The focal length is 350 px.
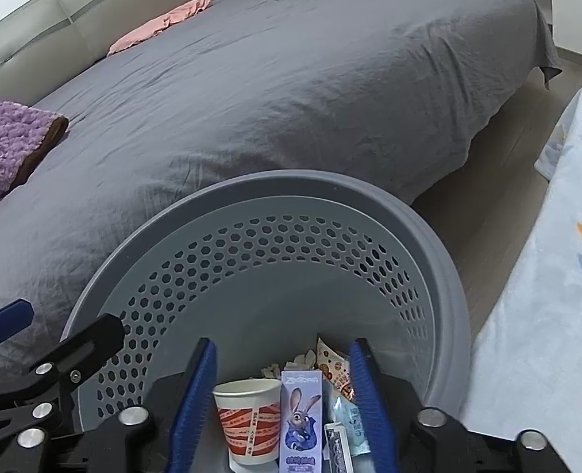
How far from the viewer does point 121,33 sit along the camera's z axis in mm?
1726

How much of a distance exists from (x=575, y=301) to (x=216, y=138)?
34.8 centimetres

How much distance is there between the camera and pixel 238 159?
1.188 ft

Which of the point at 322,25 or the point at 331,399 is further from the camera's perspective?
the point at 322,25

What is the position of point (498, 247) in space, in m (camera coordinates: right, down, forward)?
(0.494, 0.017, 0.736)

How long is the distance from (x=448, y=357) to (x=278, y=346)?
11.18 inches

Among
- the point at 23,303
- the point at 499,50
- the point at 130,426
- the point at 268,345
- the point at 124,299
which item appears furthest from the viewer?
the point at 499,50

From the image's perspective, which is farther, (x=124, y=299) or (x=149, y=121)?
(x=149, y=121)

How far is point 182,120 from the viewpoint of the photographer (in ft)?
1.298

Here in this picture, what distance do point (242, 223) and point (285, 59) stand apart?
0.960ft

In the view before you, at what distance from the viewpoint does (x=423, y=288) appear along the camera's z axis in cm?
19.0

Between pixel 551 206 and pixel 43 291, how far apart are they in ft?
1.451

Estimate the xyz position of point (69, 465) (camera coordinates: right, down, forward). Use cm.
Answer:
(-5.2, 5.2, 5.7)

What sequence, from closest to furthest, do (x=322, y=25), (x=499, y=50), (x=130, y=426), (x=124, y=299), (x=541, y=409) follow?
(x=130, y=426) < (x=541, y=409) < (x=124, y=299) < (x=322, y=25) < (x=499, y=50)

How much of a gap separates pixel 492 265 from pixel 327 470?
24.05 inches

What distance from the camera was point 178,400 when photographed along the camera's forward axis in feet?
0.265

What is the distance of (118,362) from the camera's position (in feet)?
0.824

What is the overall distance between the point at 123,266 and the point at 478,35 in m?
0.729

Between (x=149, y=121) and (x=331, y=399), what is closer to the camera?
(x=331, y=399)

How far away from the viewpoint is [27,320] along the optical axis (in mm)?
177

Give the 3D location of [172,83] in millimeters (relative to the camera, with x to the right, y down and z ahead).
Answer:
(-198, -265, 539)

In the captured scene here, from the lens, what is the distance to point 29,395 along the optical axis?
0.276 ft

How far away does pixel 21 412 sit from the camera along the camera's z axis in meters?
0.073
